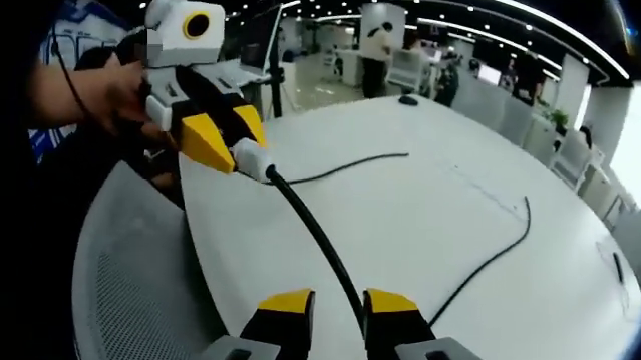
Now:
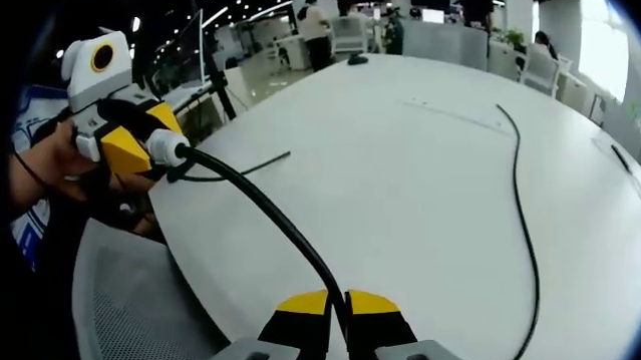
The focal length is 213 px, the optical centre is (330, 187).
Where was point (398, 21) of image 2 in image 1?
[456, 70]
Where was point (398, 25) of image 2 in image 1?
[455, 74]
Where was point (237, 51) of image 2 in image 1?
[296, 46]
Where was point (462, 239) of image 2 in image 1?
[449, 298]
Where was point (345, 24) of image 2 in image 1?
[406, 57]
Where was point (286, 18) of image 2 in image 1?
[351, 30]
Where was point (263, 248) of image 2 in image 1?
[281, 252]
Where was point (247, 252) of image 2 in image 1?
[265, 250]
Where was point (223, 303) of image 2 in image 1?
[229, 287]
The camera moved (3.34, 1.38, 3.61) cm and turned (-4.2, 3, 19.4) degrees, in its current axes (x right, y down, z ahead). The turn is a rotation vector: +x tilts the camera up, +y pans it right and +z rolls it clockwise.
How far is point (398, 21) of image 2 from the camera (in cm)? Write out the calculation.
In image 1: (456, 70)
Lens distortion: too large to triangulate
Depth by eye: about 200.1 cm
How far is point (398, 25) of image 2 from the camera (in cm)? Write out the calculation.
In image 1: (455, 74)
Lens distortion: too large to triangulate
Depth by eye: about 194.7 cm
